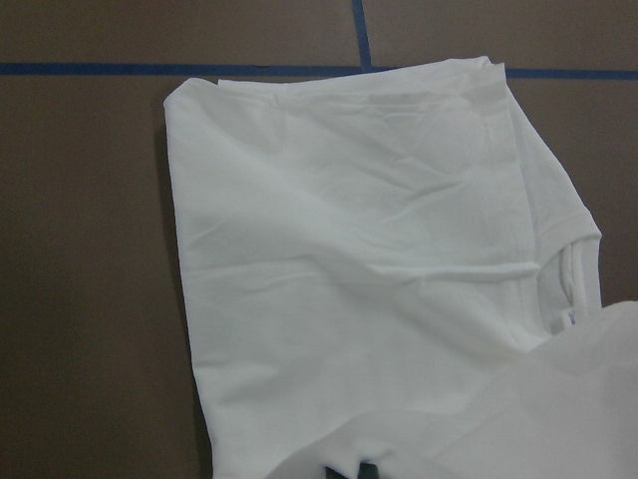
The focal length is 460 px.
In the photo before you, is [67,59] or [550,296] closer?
[67,59]

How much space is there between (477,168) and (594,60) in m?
0.193

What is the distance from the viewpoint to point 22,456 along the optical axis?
0.311m

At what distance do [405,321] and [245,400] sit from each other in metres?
0.139

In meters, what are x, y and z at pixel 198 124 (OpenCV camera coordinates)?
(-0.096, -0.094, 0.370)

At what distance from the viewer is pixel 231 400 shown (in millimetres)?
342

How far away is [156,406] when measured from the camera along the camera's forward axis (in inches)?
13.16

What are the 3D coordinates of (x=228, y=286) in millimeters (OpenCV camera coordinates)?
(-70, 34, 356)

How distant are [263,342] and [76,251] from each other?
15.4 cm

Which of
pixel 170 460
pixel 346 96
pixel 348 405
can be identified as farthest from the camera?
pixel 346 96

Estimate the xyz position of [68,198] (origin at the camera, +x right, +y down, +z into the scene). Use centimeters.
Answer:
(-18.8, -3.3, 34.7)

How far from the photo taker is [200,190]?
0.358 meters

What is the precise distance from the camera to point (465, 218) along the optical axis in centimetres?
40.2

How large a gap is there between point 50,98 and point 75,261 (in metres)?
0.132

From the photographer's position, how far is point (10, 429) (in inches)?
12.30

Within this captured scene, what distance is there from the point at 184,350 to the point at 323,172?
0.583 feet

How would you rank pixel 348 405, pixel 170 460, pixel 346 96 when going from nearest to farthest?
pixel 170 460 < pixel 348 405 < pixel 346 96

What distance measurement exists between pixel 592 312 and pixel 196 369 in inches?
13.36

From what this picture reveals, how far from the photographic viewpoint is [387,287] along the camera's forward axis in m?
0.379

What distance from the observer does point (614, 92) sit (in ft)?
1.544

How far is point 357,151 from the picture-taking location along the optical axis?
0.394m

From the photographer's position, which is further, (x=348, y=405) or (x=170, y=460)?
(x=348, y=405)

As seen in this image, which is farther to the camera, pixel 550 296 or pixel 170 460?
pixel 550 296
